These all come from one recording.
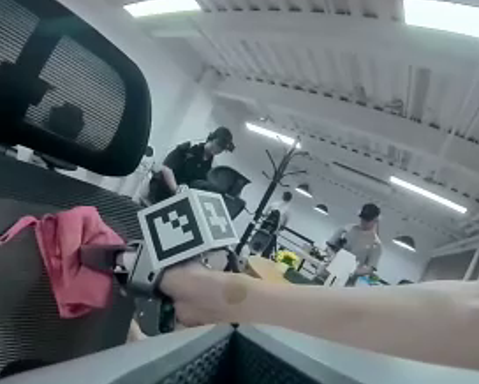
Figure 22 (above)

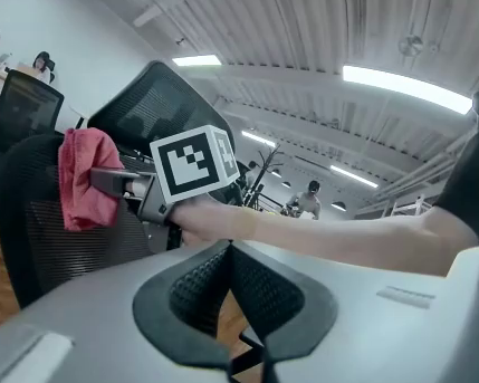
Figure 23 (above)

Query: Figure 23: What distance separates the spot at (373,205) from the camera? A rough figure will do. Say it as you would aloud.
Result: four hundred fourteen centimetres
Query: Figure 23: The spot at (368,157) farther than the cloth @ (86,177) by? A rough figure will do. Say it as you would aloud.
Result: two hundred fifty-seven centimetres
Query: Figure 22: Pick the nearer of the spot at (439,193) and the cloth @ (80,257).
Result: the cloth @ (80,257)
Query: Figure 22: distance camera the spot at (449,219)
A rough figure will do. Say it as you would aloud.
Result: three hundred ninety-two centimetres
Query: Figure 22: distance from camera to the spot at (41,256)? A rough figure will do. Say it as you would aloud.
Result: twenty-seven centimetres
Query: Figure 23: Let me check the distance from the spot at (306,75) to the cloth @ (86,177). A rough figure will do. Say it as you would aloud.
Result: two hundred sixty-eight centimetres
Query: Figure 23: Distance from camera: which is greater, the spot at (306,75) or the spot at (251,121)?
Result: the spot at (251,121)
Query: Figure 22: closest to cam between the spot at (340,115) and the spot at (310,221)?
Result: the spot at (340,115)
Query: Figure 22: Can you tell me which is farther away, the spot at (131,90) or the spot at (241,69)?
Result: the spot at (241,69)
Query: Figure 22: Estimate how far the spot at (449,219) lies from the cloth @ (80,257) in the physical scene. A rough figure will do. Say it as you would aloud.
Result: five hundred thirty centimetres
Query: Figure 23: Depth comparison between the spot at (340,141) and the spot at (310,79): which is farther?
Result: the spot at (340,141)
